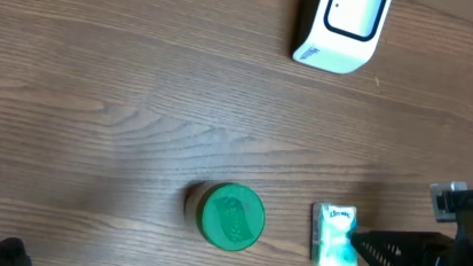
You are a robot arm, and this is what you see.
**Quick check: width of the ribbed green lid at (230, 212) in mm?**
68

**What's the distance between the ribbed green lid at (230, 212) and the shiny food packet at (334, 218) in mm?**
173

